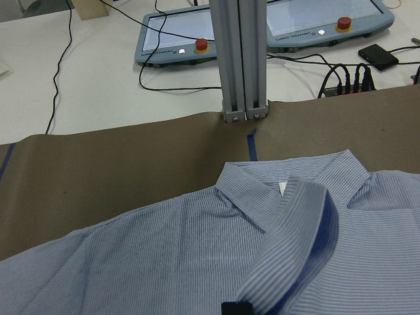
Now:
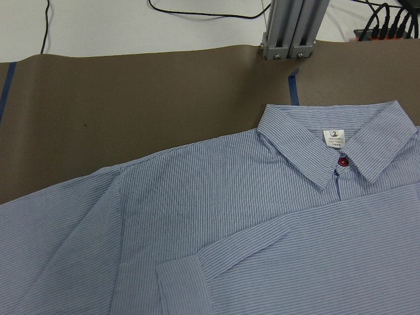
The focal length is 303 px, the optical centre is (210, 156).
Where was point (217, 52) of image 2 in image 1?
[184, 120]
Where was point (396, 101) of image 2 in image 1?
[347, 149]
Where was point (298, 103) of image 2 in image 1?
[256, 159]
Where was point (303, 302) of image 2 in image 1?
out of view
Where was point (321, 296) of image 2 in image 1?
out of view
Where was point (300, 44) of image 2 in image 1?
[253, 107]
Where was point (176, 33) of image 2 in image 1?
[162, 107]
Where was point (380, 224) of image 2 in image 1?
[337, 273]
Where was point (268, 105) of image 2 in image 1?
[226, 163]
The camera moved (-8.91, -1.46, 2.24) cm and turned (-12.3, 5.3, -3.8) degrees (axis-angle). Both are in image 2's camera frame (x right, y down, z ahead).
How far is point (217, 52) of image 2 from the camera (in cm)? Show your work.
Match in image 1: (184, 120)
Lens distortion: small
With the camera's turn undone = (184, 120) rotated by (12.3, -5.3, 3.8) degrees = (158, 48)
Shift in x = 158 - 217 = -59 px
Pixels from centre = 158 - 210 = -52 px
Depth = (focal length * move right - pixels from centre * move ahead) / shift = (303 * (-8.91) - (-52) * 2.24) / (-59) = (-2699.73 - (-116.48)) / (-59) = -2583.25 / (-59) = 43.8 cm
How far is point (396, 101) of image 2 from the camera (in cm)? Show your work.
Match in image 1: (347, 149)
Lens distortion: small
With the camera's turn undone = (347, 149) rotated by (12.3, -5.3, 3.8) degrees = (320, 92)
Shift in x = 320 - 396 = -76 px
Pixels from centre = 320 - 210 = 110 px
Depth = (focal length * move right - pixels from centre * move ahead) / shift = (303 * (-8.91) - 110 * 2.24) / (-76) = (-2699.73 - 246.4) / (-76) = -2946.13 / (-76) = 38.8 cm
